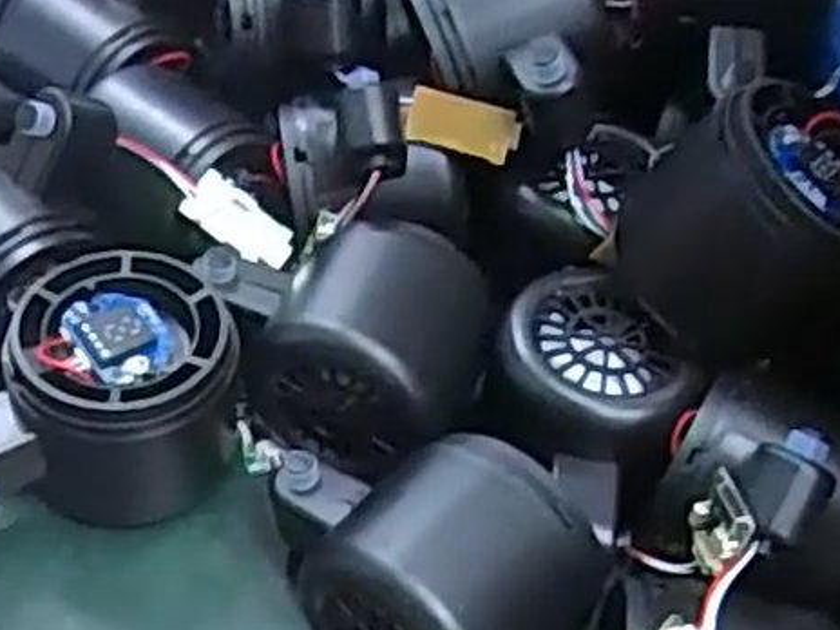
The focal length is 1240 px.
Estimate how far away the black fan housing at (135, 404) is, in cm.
33.3
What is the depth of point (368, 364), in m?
0.32
